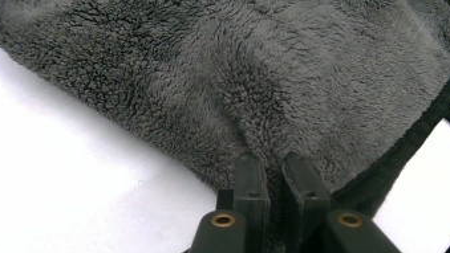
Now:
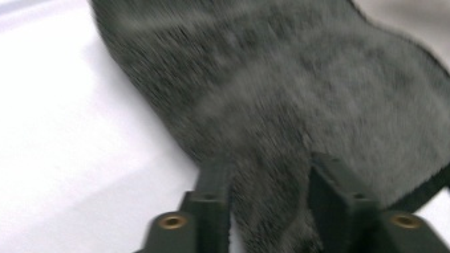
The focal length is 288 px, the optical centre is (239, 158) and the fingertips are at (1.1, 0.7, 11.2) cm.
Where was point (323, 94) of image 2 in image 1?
[289, 42]
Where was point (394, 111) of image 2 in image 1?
[371, 47]
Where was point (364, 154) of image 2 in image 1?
[344, 106]
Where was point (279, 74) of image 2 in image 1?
[233, 29]
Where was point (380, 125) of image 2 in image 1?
[357, 67]
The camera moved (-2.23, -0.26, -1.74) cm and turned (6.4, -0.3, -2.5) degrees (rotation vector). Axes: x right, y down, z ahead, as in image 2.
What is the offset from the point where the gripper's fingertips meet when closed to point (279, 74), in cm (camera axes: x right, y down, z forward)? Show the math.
Match in image 1: (233, 29)
Lens distortion: small
With the camera's turn undone = (233, 29) rotated by (-6.4, 0.3, 2.5) degrees = (239, 66)
Parallax in x = 239 - 279 = -40 px
Pixels from centre = 239 - 239 = 0 px
Depth = (focal length × move right - pixels from centre × move ahead) / parallax = (288 × (-2.23) - 0 × (-1.74)) / (-40) = (-642.24 - 0) / (-40) = -642.24 / (-40) = 16.1 cm
Right of the camera = (x - centre x) × depth / focal length = (279 - 239) × 16.1 / 288 = 2.2 cm
Down from the camera = (y - centre y) × depth / focal length = (74 - 158) × 16.1 / 288 = -4.7 cm
Offset = (right, down, depth) - fingertips = (2.2, -4.7, 16.1) - (1.1, 0.7, 11.2) = (1.1, -5.4, 4.9) cm
Would closing now pinch that exact spot? no
